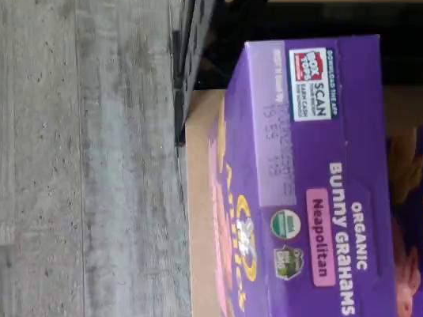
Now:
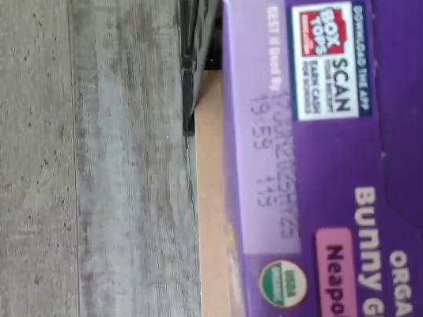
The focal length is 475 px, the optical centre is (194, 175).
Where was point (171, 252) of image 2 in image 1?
[165, 247]
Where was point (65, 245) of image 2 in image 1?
[71, 241]
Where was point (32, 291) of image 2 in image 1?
[43, 282]
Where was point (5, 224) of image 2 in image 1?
[19, 223]
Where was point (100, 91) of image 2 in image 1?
[103, 108]
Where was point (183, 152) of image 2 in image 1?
[174, 161]
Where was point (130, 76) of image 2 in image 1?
[129, 95]
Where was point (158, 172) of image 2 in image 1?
[153, 178]
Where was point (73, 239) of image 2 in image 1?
[79, 236]
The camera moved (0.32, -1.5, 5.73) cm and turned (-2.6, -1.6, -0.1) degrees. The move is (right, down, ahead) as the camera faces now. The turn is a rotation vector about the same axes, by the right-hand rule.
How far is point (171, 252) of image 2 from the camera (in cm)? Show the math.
Match in image 1: (165, 247)
Lens distortion: small
With the camera's turn undone = (165, 247) rotated by (2.6, 1.6, 0.1) degrees = (178, 225)
Disparity in y = 225 − 252 = -27 px
Pixels from centre = 225 − 175 = 50 px
Depth = (focal length × move down − pixels from centre × move ahead) ÷ disparity = (475 × (-1.5) − 50 × 5.73) ÷ (-27) = (-712.5 − 286.5) ÷ (-27) = -999 ÷ (-27) = 37.0 cm
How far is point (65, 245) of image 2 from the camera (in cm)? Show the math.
Match in image 1: (71, 241)
Lens distortion: small
With the camera's turn undone = (71, 241) rotated by (2.6, 1.6, 0.1) degrees = (86, 219)
Disparity in y = 219 − 245 = -26 px
Pixels from centre = 219 − 175 = 44 px
Depth = (focal length × move down − pixels from centre × move ahead) ÷ disparity = (475 × (-1.5) − 44 × 5.73) ÷ (-26) = (-712.5 − 252.12) ÷ (-26) = -964.62 ÷ (-26) = 37.1 cm
